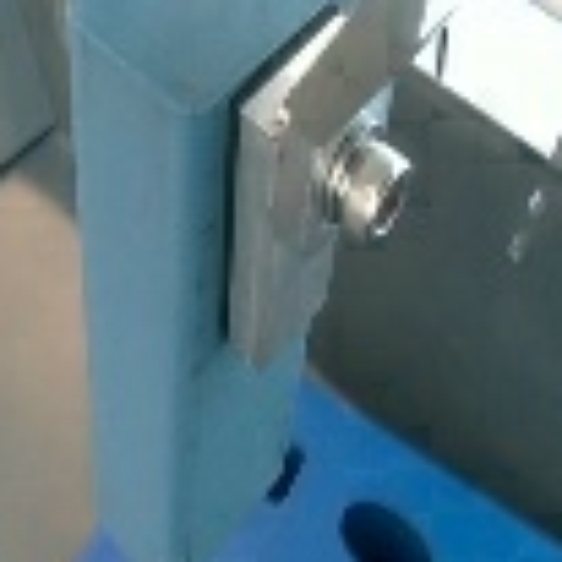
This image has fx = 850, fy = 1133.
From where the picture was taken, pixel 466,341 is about 455 millimeters away.
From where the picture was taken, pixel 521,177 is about 412 millimeters away.
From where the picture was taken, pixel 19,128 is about 588 millimeters away.
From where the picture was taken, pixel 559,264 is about 411 millimeters away.
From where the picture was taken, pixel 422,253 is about 457 millimeters away.
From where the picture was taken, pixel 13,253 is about 543 millimeters away.
